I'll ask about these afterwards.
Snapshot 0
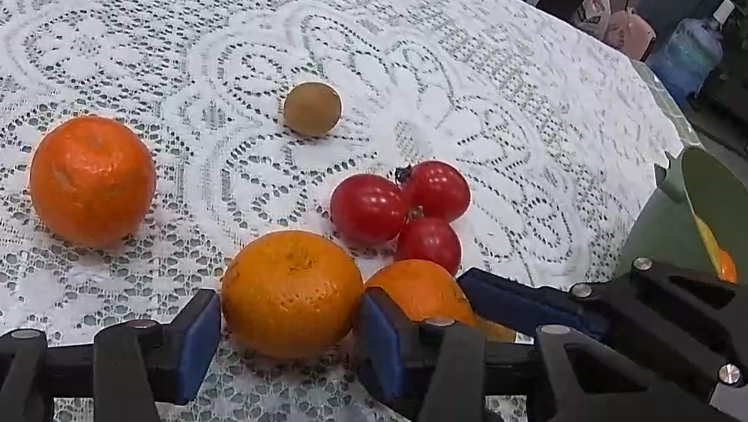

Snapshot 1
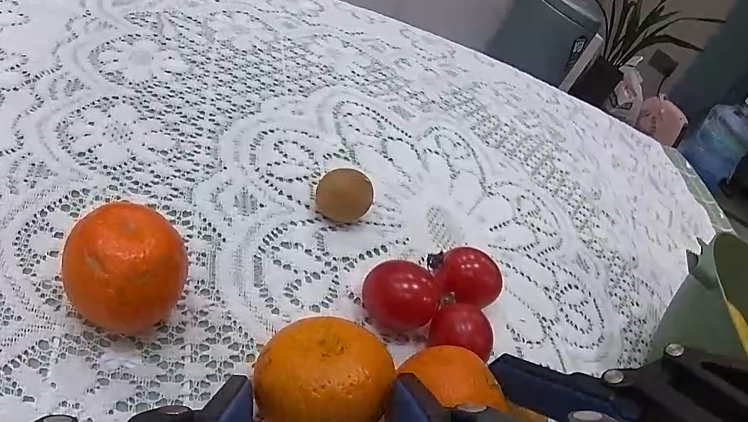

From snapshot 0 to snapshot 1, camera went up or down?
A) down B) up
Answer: B) up
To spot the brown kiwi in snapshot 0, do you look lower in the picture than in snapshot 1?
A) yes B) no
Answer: B) no
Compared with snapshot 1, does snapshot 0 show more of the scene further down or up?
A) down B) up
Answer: A) down
